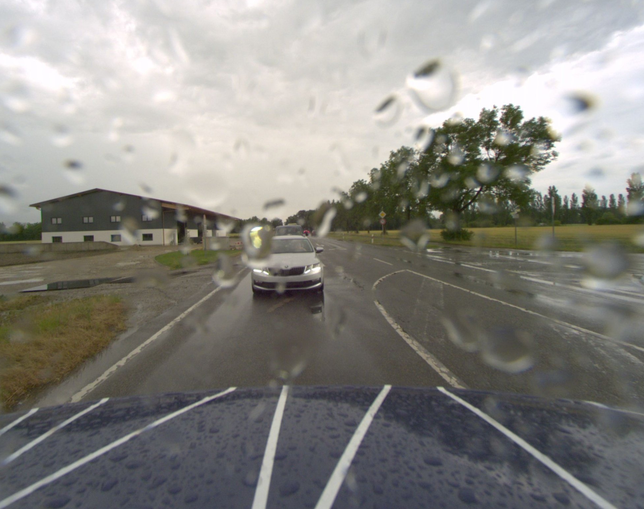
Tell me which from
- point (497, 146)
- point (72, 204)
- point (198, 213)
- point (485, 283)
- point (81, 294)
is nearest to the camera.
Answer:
point (485, 283)

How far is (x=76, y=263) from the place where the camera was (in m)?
23.0

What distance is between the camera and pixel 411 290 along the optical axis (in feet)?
27.4

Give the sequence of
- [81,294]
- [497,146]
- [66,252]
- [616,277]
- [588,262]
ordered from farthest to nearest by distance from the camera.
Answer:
1. [66,252]
2. [497,146]
3. [588,262]
4. [616,277]
5. [81,294]

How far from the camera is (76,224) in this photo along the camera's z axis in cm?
4915

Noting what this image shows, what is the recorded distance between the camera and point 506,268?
42.4 feet

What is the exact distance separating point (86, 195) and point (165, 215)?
14476mm

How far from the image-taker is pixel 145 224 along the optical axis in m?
50.6

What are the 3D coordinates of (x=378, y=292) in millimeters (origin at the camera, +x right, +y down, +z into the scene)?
(1392, 967, 8067)

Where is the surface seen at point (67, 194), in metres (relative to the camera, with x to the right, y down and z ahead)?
(-45.21, -10.40, 47.60)

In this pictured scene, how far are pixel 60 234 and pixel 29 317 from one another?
58205mm

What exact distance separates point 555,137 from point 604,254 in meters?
13.7

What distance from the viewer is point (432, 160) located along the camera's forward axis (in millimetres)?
30758

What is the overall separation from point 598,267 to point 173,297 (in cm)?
1622

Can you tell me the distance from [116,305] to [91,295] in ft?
16.7

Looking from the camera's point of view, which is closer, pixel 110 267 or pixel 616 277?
pixel 616 277

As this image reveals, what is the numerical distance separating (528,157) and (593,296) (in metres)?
24.8

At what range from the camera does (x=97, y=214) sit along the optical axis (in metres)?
49.5

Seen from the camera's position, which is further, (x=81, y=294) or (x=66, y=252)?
(x=66, y=252)

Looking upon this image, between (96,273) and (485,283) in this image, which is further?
(96,273)

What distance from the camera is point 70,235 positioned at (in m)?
49.3

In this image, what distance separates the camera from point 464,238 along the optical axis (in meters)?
31.8

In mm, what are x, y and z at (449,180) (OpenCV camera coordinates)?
(11207, -6673, 28220)
